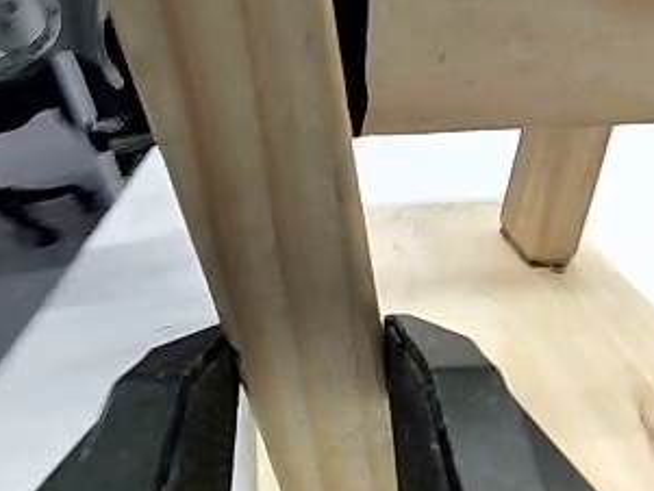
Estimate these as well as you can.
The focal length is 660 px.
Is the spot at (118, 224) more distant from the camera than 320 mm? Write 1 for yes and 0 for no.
1
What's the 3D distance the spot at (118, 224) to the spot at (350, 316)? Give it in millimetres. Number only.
373
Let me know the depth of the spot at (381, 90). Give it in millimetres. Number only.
96
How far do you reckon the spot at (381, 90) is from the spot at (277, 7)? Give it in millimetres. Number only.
26
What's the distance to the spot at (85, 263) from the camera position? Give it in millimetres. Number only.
391
